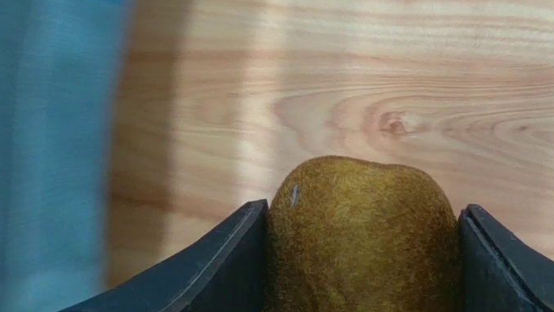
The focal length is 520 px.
1. Tell me the distance between the small brown round fruit at column 363, row 277 and the point at column 432, row 260.
18 mm or so.
2. Now determine: the small brown round fruit at column 363, row 277 or the point at column 427, row 164, which is farther from the camera?
It's the point at column 427, row 164.
3. Say whether the point at column 96, row 261 sits closer to the lens than the point at column 454, row 288 does. (Y/N)
N
4. Is the point at column 466, row 223 nearer the camera than the point at column 534, row 217, or is it the reverse?
Going with the point at column 466, row 223.
5. dist the point at column 466, row 223 to the point at column 427, row 164?
That's roughly 79 mm.
6. Tell me the distance from the viewpoint to the point at column 457, row 21.
The camera is 198 mm from the point at column 457, row 21.
